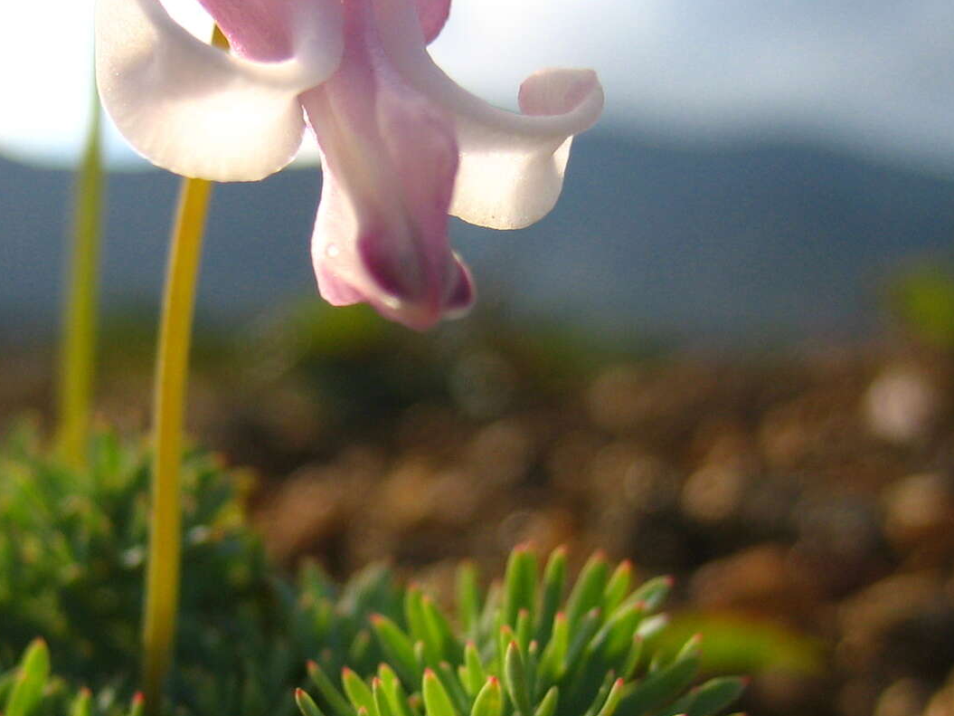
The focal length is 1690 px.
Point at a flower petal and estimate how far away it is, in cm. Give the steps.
Location: (386, 201)
Edges: (360, 69), (410, 325)
Apparent size = sqrt((410 - 360)^2 + (325 - 69)^2) = 261 px
Actual size: about 1.2 cm
Depth = focal length * actual size / apparent size = 1690 * 1.2 / 261 = 7.8 cm
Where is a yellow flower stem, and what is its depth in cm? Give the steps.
Location: (173, 434)
Edges: (151, 701), (218, 33)
Apparent size = sqrt((218 - 151)^2 + (701 - 33)^2) = 671 px
Actual size: about 3.7 cm
Depth = focal length * actual size / apparent size = 1690 * 3.7 / 671 = 9.3 cm
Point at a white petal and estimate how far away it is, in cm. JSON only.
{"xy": [201, 90], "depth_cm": 7.2}
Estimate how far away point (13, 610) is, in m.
0.115
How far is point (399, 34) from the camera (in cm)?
7.6
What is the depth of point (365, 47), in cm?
7.6
